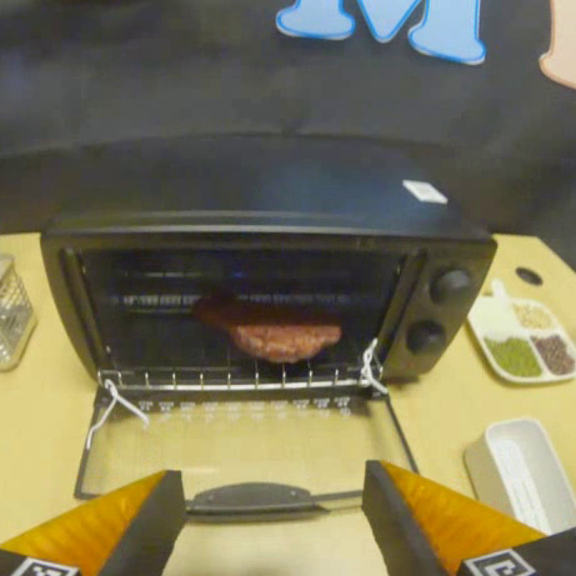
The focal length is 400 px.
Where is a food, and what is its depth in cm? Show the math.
Position in the image: (280, 334)
Endpoints: (201, 321), (334, 343)
Size in pixels = sqrt((334 - 201)^2 + (343 - 321)^2) = 135 px
True size ≈ 11.6 cm
Depth = focal length * true size / size in pixels = 400 * 11.6 / 135 = 34.4 cm
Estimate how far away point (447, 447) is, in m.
0.324
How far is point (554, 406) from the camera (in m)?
0.354
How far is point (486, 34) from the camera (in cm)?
42.9
